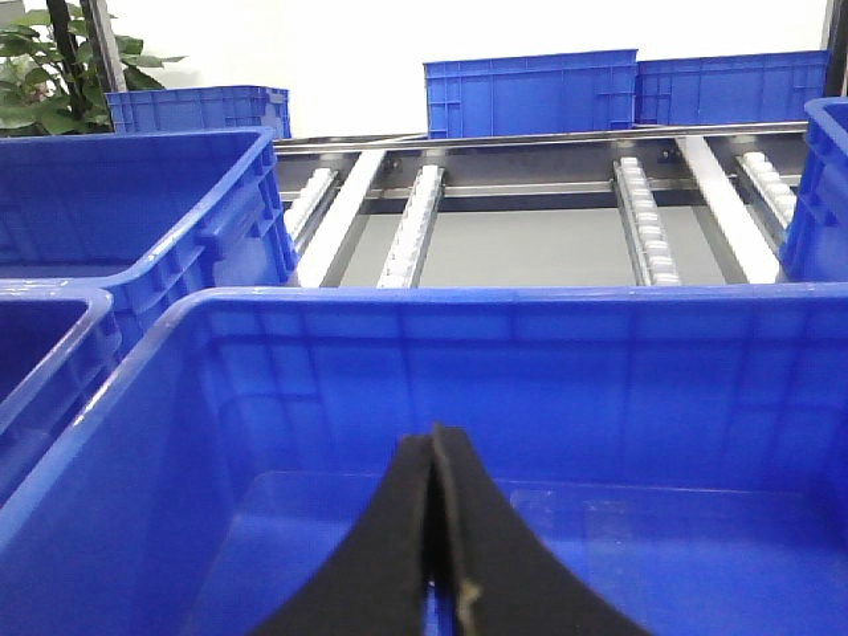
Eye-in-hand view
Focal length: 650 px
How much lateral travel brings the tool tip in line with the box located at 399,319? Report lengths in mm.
Roughly 15 millimeters left.
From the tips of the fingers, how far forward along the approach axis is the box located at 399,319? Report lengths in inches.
Close to 10.4 inches.
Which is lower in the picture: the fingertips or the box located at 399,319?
The fingertips are lower in the picture.
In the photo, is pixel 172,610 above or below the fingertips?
In the photo, pixel 172,610 is below the fingertips.
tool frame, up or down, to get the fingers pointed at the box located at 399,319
You'd move down.
